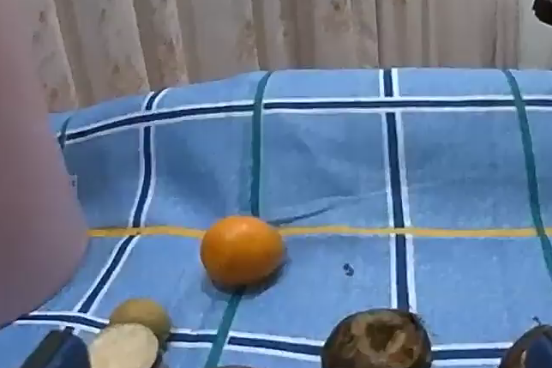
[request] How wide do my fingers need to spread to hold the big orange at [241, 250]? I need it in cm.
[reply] About 4.0 cm across.
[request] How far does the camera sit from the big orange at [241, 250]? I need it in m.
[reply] Depth: 0.244 m.
